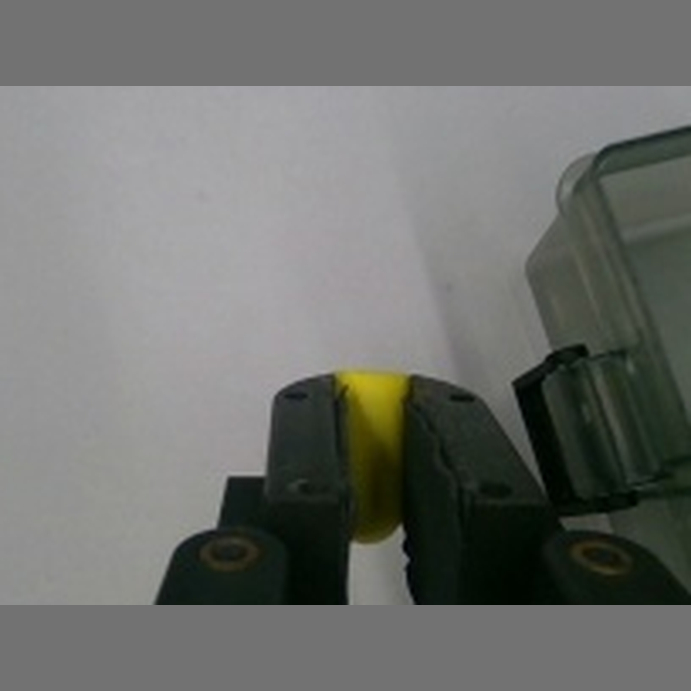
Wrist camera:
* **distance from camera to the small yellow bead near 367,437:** 0.090 m
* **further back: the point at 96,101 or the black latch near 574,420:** The point at 96,101
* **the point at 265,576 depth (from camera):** 0.063 m
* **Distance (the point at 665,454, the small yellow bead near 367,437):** 0.047 m
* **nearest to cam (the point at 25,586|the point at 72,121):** The point at 25,586
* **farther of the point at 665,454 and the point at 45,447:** The point at 45,447
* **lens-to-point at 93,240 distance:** 0.154 m
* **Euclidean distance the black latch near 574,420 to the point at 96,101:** 0.121 m
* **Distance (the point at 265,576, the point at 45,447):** 0.096 m
